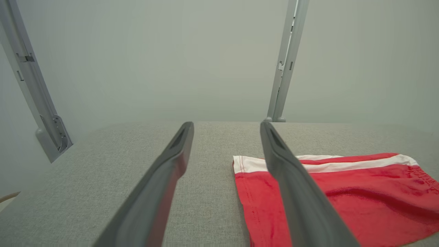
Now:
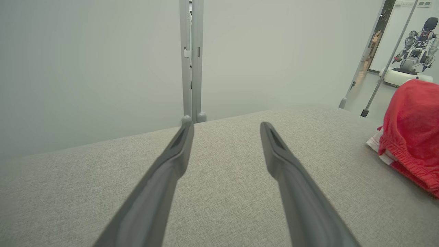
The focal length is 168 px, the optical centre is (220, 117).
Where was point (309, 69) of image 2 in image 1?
[407, 90]
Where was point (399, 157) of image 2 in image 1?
out of view
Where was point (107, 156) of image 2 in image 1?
[230, 129]
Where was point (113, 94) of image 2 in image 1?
[221, 92]
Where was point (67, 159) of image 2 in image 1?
[207, 126]
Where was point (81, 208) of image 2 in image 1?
[225, 150]
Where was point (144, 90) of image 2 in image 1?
[242, 91]
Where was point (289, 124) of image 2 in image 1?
[372, 136]
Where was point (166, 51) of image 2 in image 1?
[265, 63]
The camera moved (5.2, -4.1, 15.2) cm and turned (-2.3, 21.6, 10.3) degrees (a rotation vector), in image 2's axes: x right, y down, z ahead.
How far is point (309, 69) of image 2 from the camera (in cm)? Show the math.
In image 1: (407, 90)
Lens distortion: too large to triangulate
Depth ≈ 83.6 cm
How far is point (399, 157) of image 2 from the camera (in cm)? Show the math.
In image 1: out of view, so can't triangulate
Depth ≈ 26.8 cm
